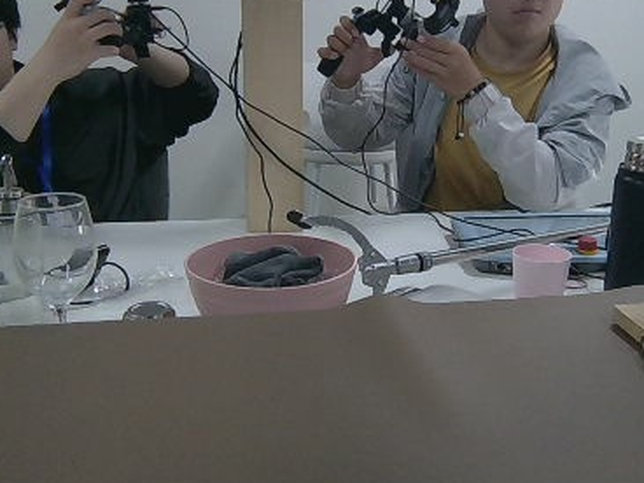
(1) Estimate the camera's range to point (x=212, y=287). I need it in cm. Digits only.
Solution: 87.8
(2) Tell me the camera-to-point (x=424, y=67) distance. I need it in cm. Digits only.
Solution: 142.6
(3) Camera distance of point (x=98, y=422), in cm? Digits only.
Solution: 59.8
